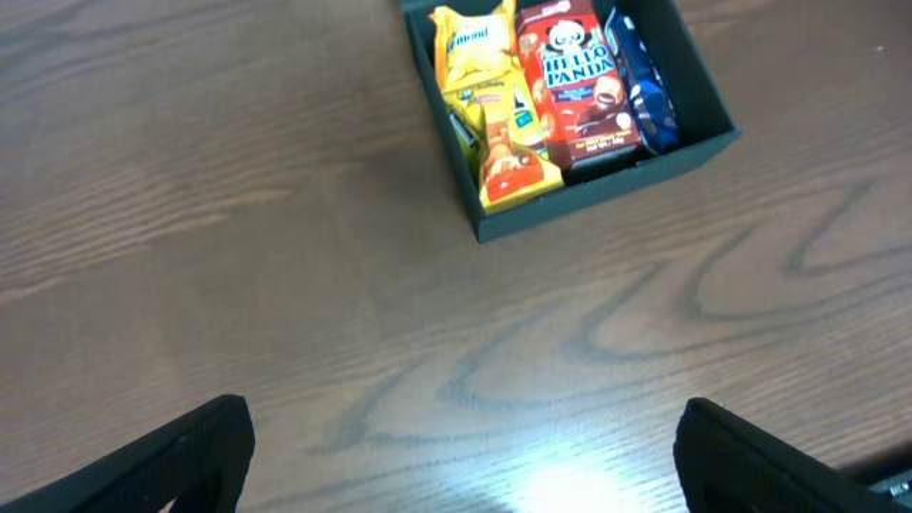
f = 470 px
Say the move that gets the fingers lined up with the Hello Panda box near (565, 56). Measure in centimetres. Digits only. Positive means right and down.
[8.6, -5.4]

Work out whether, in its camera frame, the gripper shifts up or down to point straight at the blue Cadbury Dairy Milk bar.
up

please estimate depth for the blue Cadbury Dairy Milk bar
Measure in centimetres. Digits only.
37.9

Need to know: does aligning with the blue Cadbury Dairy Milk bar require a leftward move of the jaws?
No.

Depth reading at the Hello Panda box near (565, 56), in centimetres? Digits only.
37.9

